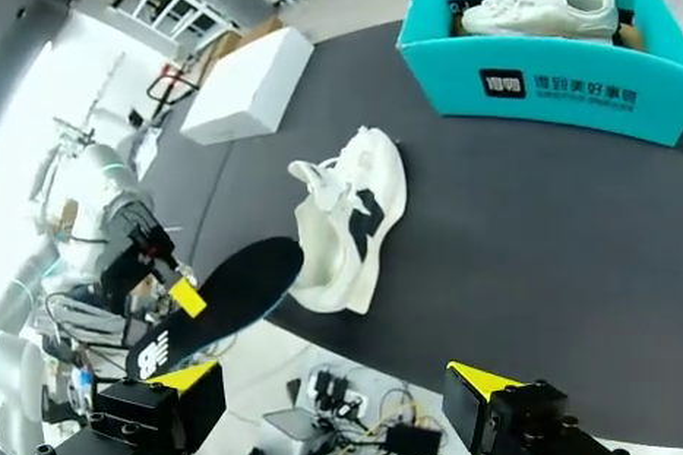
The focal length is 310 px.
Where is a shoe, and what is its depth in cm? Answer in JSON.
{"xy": [348, 214], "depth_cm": 39.3}
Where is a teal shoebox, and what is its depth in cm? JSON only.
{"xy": [553, 78], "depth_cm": 25.4}
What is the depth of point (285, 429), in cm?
102.1
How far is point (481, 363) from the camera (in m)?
0.338
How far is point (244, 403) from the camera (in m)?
1.591
